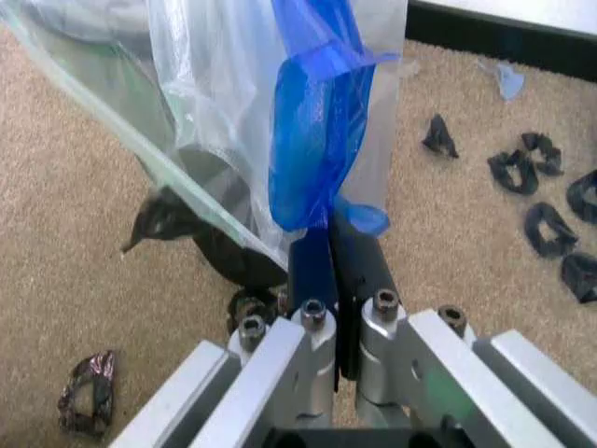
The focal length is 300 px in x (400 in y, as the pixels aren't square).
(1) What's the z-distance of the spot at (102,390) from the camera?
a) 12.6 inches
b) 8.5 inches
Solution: a
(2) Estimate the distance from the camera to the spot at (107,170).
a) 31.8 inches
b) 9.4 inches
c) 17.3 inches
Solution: c
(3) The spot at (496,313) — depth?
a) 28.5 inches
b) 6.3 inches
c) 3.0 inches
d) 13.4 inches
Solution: d
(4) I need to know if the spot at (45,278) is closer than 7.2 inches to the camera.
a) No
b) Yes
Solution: a
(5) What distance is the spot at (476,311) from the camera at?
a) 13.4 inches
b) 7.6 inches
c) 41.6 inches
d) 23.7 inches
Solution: a
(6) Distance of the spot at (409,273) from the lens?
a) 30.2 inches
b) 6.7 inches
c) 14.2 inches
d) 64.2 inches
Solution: c
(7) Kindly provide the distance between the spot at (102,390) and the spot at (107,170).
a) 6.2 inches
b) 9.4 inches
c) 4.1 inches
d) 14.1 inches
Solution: b
